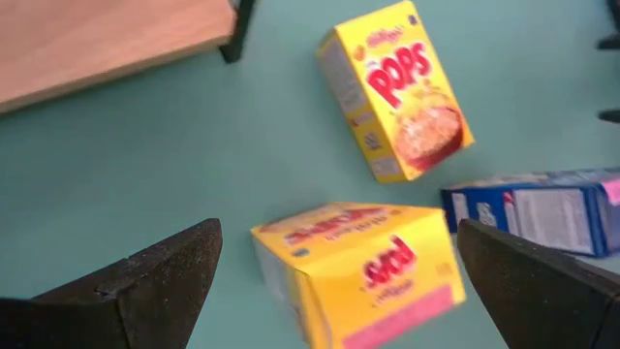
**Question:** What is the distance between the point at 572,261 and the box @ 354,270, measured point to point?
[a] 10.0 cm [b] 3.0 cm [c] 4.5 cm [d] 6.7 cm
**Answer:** [d]

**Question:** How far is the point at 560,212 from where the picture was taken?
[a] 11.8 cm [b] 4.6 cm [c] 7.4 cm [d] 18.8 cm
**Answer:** [d]

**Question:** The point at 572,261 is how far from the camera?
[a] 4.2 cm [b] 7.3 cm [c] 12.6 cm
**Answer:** [b]

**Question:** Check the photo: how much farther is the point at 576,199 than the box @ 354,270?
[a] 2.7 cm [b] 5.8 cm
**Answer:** [b]

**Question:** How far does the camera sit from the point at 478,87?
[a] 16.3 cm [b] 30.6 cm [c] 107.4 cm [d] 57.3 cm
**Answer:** [b]

